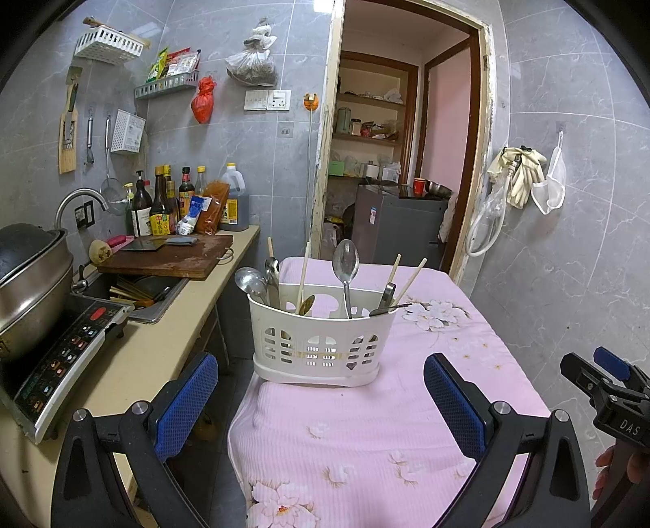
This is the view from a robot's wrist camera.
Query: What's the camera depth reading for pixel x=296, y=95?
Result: About 0.72 m from the camera.
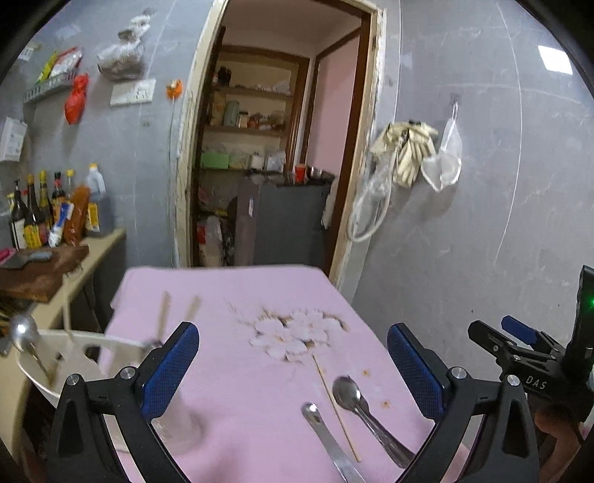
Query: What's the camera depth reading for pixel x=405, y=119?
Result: About 0.75 m from the camera.
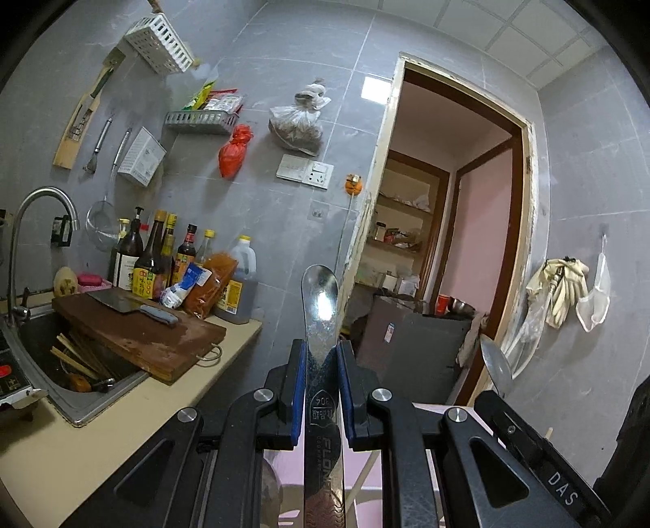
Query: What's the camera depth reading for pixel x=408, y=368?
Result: About 1.18 m from the camera.
